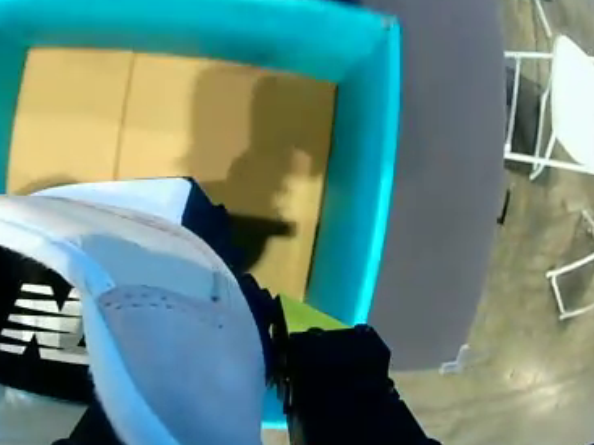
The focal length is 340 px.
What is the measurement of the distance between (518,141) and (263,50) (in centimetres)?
141.1

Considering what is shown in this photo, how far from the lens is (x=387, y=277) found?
375mm

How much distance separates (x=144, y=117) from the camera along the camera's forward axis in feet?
1.00

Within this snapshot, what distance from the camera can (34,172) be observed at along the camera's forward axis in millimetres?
291

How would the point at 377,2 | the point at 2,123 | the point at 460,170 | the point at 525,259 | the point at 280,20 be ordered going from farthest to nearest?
1. the point at 525,259
2. the point at 460,170
3. the point at 377,2
4. the point at 2,123
5. the point at 280,20

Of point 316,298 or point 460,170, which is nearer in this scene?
point 316,298

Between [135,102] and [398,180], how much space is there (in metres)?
0.29

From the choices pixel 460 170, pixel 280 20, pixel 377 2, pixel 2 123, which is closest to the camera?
pixel 280 20

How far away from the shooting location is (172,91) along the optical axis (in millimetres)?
306

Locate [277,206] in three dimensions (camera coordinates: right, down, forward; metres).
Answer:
(-0.019, -0.016, 0.341)

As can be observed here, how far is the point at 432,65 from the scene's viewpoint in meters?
0.35

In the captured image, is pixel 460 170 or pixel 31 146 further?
pixel 460 170

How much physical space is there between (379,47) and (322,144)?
13.4cm

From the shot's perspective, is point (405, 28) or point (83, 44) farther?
point (405, 28)

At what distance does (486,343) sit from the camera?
1.41 meters

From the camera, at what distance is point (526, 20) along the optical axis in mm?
1176

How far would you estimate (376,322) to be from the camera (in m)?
0.38

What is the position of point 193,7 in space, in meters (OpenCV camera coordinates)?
(-0.069, -0.147, 0.194)

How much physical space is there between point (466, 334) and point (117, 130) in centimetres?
49.7

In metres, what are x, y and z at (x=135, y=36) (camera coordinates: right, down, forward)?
(-0.143, -0.165, 0.248)

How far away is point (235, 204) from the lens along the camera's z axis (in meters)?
0.33

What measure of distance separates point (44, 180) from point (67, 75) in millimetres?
119

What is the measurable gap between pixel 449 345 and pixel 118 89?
0.50m
